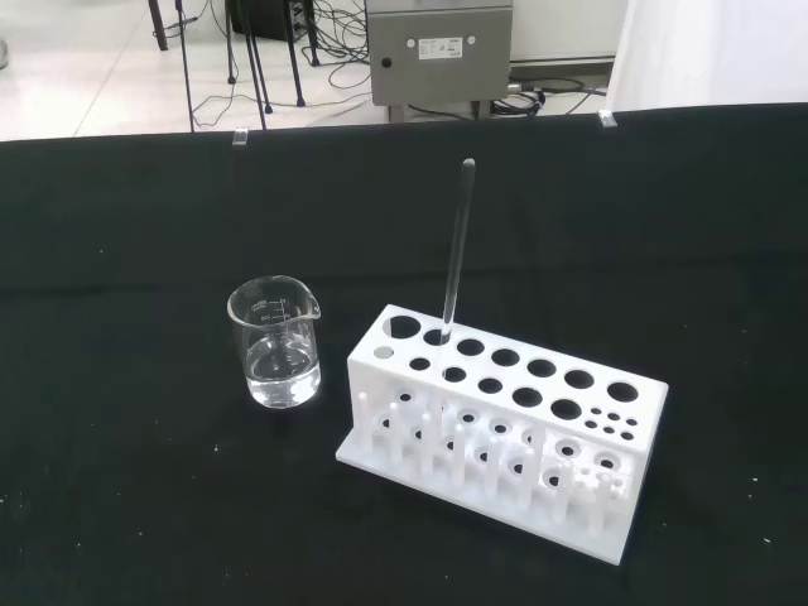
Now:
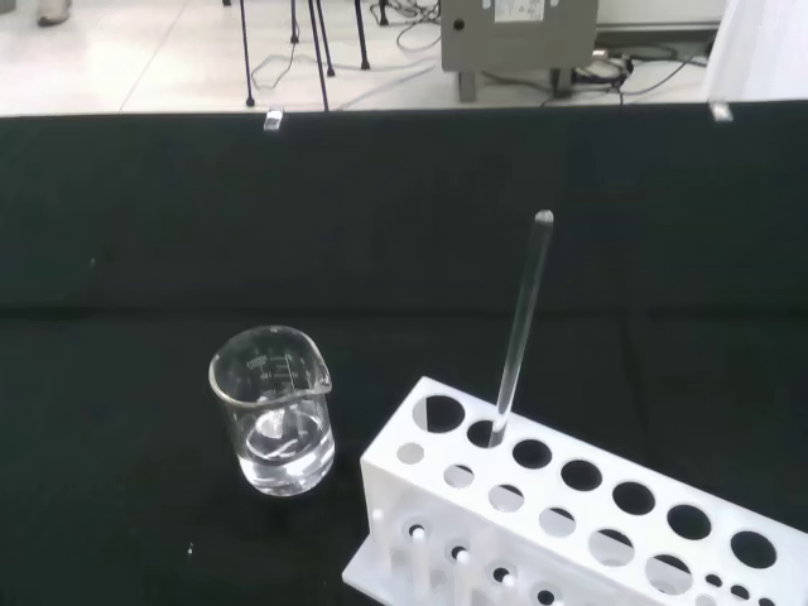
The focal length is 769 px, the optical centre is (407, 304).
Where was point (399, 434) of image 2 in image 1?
[374, 341]
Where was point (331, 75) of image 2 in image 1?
[269, 112]
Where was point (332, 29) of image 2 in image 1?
[268, 70]
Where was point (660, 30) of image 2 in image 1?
[567, 65]
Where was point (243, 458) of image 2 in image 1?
[251, 380]
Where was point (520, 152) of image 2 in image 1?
[449, 155]
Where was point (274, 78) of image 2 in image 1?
[214, 117]
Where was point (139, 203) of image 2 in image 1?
[134, 206]
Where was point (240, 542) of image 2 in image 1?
[253, 440]
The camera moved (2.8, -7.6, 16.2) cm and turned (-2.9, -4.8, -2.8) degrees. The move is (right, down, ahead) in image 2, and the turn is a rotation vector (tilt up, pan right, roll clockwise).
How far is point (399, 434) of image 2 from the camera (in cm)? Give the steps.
Match in image 1: (374, 341)
Lens distortion: small
Corrected for the turn = (374, 341) rotated by (2.9, 4.8, 2.8) degrees = (438, 302)
Parallax in y = 302 - 434 = -132 px
Pixels from centre = 302 - 304 = -2 px
Depth = (focal length · move down - pixels from centre · move ahead) / parallax = (769 · (-7.6) - (-2) · 16.2) / (-132) = (-5844.4 - (-32.4)) / (-132) = -5812 / (-132) = 44.0 cm
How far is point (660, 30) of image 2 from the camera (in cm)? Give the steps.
Match in image 1: (567, 65)
Lens distortion: small
Corrected for the turn = (567, 65) rotated by (2.9, 4.8, 2.8) degrees = (652, 26)
Parallax in x = 652 - 660 = -8 px, too small to triangulate
Depth ≈ 250.4 cm
